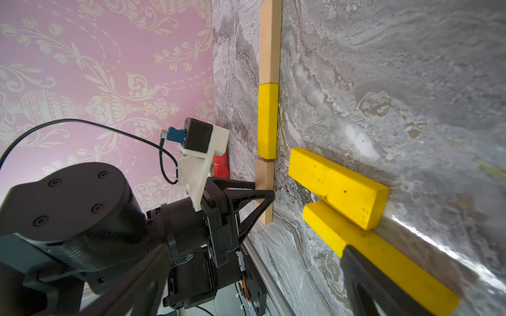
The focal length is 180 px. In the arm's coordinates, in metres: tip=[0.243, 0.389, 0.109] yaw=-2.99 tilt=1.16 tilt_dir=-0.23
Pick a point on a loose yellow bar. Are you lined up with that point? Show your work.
Loose yellow bar: at (397, 262)
Going straight down, the gripper lands at: (354, 224)
Gap right in the picture ≈ 0.025 m
Gap up in the picture ≈ -0.013 m
Picture right, in the arm's axes = (cos(yaw), sin(yaw)) = (cos(-2.99), sin(-2.99)) = (-0.989, -0.151)
Picture up, in the arm's axes = (-sin(yaw), cos(yaw)) = (0.151, -0.989)
Move = gap right × picture right + gap up × picture up = 0.025 × (-0.989, -0.151) + (-0.013) × (0.151, -0.989) = (-0.027, 0.009) m
Goal = tip + move = (0.243, 0.389) + (-0.027, 0.009) = (0.216, 0.398) m
Length of the move = √((-0.027)² + 0.009²) = 0.028 m
Lined up (within 0.02 m)? 0.028 ≥ 0.02, so no
